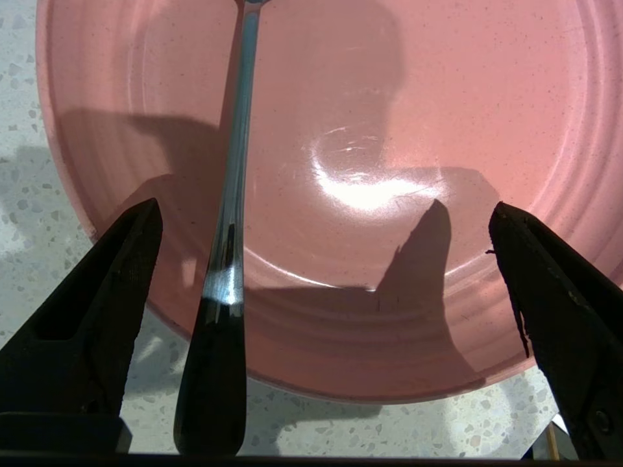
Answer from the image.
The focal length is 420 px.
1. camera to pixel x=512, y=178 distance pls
The distance between the lens and pixel x=512, y=178 is 152 millimetres.
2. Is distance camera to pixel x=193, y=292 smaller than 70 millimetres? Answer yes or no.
no
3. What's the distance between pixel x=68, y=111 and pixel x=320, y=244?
In the real scene, pixel x=68, y=111 and pixel x=320, y=244 are separated by 86 millimetres, point to point.
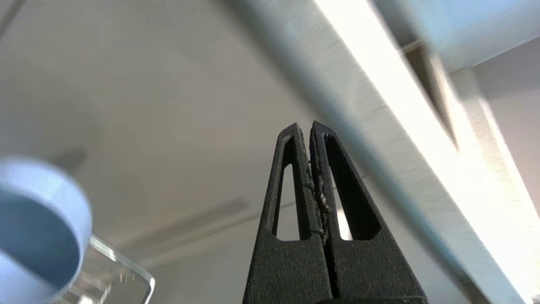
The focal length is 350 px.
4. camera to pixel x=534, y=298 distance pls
The distance between the lens and pixel x=534, y=298 is 419 millimetres.
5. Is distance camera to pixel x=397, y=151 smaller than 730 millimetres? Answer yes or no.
yes
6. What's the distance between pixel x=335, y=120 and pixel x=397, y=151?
In the real scene, pixel x=335, y=120 and pixel x=397, y=151 are separated by 63 millimetres, point to point.
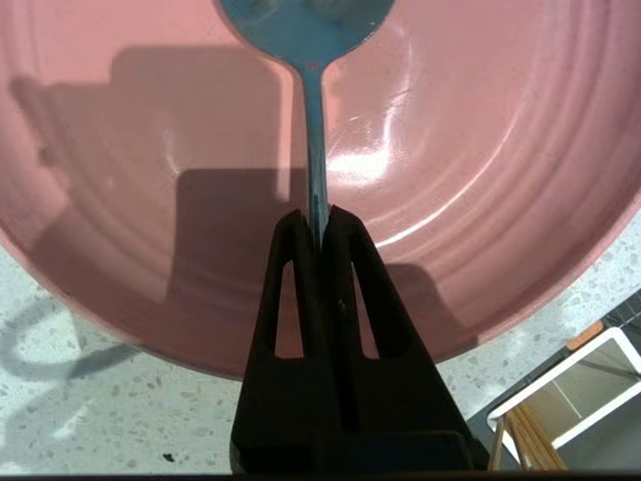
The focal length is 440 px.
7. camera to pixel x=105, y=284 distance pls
The distance between the lens and pixel x=105, y=284 is 117 millimetres.
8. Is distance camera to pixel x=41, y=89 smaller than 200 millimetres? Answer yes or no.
yes
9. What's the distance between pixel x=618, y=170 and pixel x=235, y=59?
In the real scene, pixel x=618, y=170 and pixel x=235, y=59 are separated by 106 millimetres, point to point.
